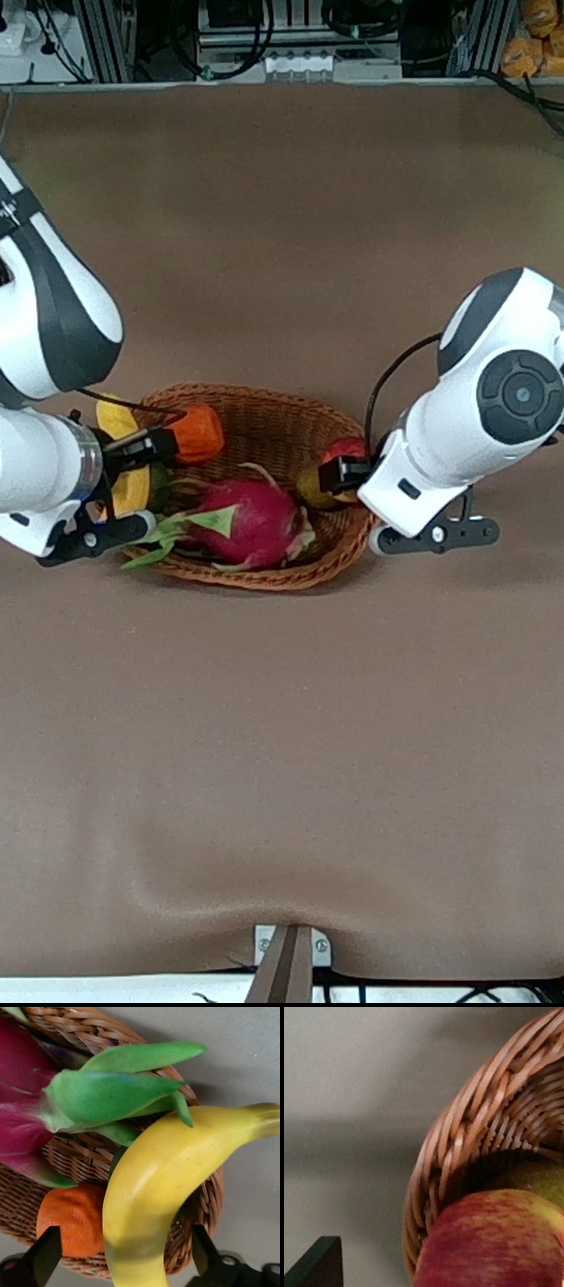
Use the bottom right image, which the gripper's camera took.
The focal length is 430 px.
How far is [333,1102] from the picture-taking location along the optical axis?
0.783 feet

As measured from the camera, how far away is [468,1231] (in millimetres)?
159

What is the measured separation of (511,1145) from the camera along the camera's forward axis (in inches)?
9.21

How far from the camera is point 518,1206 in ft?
0.537

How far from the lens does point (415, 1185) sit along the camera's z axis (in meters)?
0.187

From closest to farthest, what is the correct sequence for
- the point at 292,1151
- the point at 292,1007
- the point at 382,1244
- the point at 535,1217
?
the point at 535,1217, the point at 292,1007, the point at 292,1151, the point at 382,1244

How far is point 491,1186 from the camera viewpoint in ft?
0.678

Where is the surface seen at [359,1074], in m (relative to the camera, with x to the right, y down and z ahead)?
(-0.034, -0.039, 0.232)

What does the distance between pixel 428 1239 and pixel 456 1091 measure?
0.094 metres

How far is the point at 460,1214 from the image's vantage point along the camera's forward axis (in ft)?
0.549

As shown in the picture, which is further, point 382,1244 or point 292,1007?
point 382,1244

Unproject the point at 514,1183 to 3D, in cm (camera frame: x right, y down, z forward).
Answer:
(4.3, 1.7, 20.3)

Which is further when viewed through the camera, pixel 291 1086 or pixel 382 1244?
pixel 382 1244

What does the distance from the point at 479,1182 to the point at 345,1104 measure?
0.086 metres

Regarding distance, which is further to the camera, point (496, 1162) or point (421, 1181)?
point (496, 1162)

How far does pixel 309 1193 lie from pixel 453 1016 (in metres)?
0.131

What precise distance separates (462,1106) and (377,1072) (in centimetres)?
7.6

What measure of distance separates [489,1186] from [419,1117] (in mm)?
62

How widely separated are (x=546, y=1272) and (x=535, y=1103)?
105mm

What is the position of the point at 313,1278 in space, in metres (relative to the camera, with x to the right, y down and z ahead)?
(-0.032, 0.039, 0.138)

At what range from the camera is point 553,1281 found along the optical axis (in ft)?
0.480

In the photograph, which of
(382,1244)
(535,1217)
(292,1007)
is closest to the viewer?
(535,1217)

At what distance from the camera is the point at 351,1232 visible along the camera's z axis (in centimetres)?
27.7
